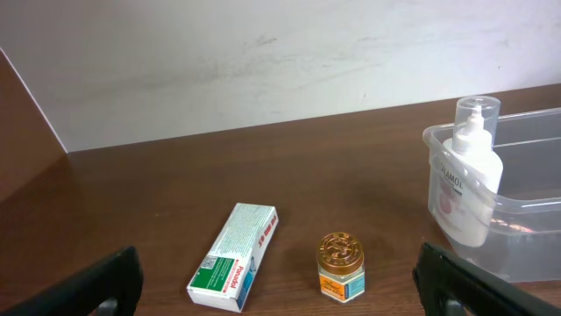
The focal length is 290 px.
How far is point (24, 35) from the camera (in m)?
0.552
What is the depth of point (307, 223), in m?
0.346
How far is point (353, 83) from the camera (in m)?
0.586
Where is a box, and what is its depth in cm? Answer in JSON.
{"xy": [219, 286], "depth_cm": 25.2}
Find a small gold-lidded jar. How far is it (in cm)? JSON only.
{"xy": [339, 248], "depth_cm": 24.2}
